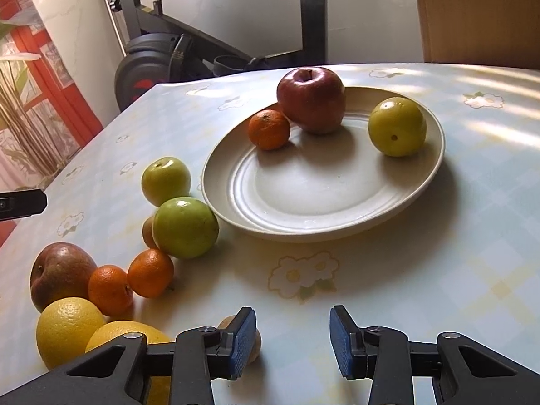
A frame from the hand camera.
### Imagine a barrier running down the left edge of the frame. Which would be nearer to it sideways, the yellow-green fruit seen at (397,127) or the red apple seen at (311,100)?
the red apple

### A horizontal scan of the image sees the reddish apple seen at (61,276) before the red apple seen at (311,100). At which edge, left or right, does the scan finish?
right

### Pulling a blind down over this picture from the top, which disappears first: the yellow-green fruit seen at (397,127) or the reddish apple seen at (61,276)?
the yellow-green fruit

### Compared with the left side of the image, does the right side show more or less of the reddish apple seen at (61,276)?
less

